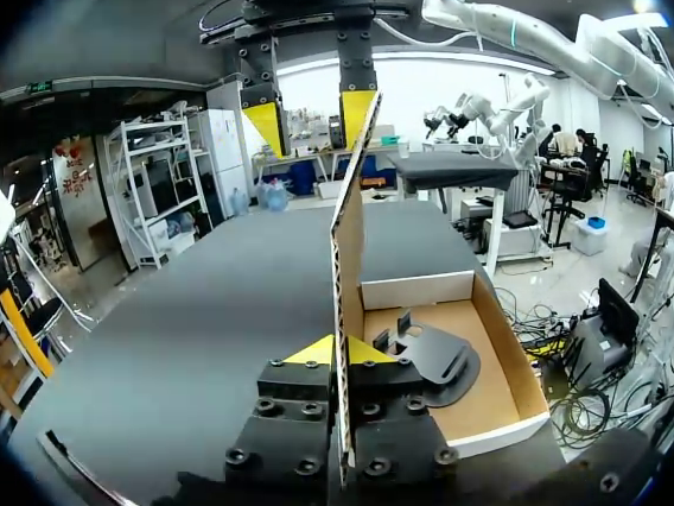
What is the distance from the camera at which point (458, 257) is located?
37.2 centimetres

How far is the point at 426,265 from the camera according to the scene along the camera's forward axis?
0.366 meters

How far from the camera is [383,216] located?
0.597 metres

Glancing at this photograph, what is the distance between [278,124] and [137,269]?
3.710 m

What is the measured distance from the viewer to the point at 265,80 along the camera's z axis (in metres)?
0.118

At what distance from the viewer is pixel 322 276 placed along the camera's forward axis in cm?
38.7

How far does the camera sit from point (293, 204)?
412.5cm

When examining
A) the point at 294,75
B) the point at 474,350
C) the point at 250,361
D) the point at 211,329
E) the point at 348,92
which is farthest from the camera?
the point at 294,75

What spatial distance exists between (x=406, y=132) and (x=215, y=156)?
347.1 cm

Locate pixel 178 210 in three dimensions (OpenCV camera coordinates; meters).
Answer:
(-2.185, -0.566, 2.927)

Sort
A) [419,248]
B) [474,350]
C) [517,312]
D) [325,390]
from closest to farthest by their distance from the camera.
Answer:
[325,390] < [474,350] < [419,248] < [517,312]

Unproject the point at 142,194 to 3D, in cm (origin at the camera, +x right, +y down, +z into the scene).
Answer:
(-233.2, -68.5, 228.4)

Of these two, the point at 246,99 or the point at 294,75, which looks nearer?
the point at 246,99

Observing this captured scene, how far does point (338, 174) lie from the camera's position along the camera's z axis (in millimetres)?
4465

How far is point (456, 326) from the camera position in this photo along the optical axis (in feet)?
0.785

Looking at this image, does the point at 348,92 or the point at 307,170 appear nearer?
the point at 348,92

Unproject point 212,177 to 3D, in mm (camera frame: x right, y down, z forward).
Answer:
(-2019, -1212, 3590)

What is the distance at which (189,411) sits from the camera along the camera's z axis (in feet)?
0.583

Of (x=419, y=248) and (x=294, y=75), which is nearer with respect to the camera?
(x=419, y=248)

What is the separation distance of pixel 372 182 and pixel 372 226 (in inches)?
153.62

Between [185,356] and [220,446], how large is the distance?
0.138 m

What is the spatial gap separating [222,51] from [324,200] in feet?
11.028

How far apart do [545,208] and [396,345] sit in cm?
345.8
